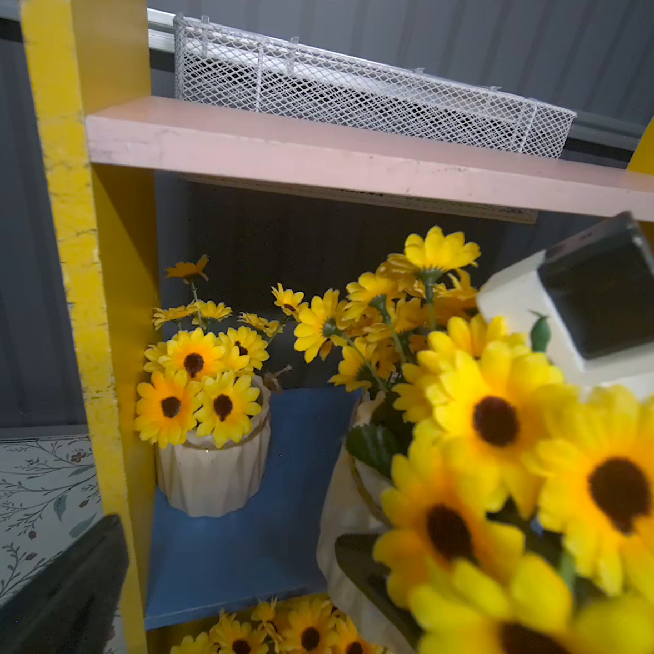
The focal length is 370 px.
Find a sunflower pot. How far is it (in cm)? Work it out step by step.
Position in the image: (209, 479)
Edges: (169, 502), (270, 425)
Size in the image = sqrt((270 - 169)^2 + (502 - 425)^2) = 127 px
True size ≈ 9.3 cm
Distance = focal length * true size / size in the image = 370 * 9.3 / 127 = 27.1 cm
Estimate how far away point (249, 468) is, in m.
0.285
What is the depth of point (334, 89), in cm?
37.3
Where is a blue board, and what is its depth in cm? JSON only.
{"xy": [224, 562], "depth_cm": 26.5}
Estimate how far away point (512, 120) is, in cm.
37.2
